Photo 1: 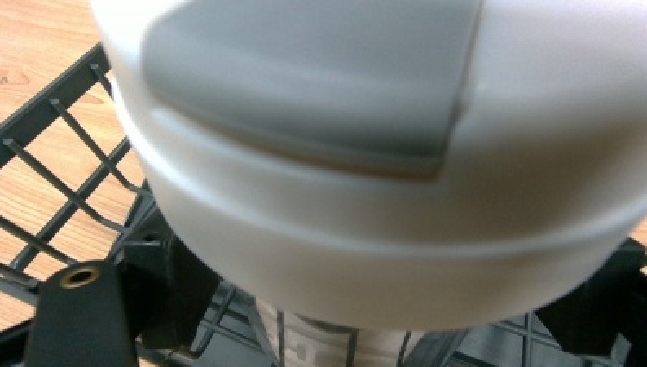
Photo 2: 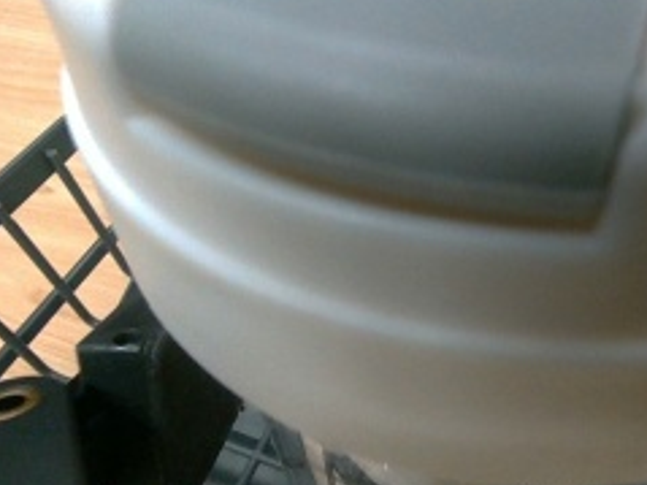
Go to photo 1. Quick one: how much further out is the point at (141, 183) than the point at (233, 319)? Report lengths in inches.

About 2.2 in

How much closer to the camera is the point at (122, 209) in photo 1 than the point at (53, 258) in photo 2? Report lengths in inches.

2.8 in

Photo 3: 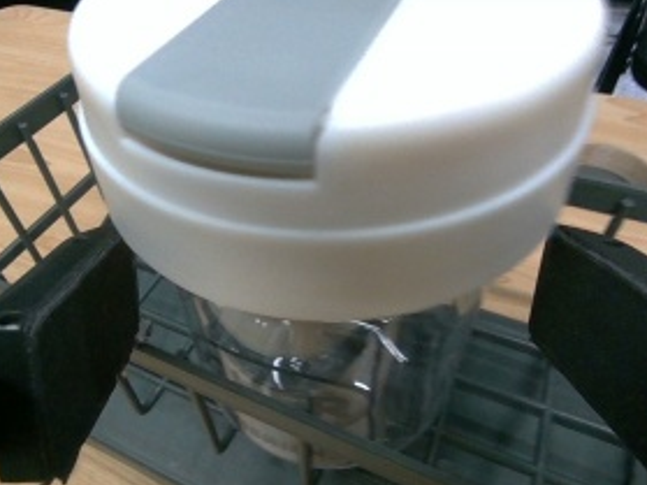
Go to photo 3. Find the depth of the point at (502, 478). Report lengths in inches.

About 6.3 in

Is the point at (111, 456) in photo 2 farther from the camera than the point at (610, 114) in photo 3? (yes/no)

No

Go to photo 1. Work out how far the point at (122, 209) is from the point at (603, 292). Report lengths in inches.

About 8.8 in

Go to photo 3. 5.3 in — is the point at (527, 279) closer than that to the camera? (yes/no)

No

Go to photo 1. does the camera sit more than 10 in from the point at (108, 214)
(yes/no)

No

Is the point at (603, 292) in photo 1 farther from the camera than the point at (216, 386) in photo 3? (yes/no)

No

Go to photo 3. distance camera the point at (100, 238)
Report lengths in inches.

About 3.2 in

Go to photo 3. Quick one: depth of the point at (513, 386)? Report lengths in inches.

About 7.1 in

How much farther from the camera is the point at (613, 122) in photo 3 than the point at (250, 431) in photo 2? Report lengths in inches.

5.1 in

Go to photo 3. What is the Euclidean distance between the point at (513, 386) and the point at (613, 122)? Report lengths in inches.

About 8.9 in

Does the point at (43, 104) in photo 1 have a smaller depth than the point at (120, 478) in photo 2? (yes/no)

No

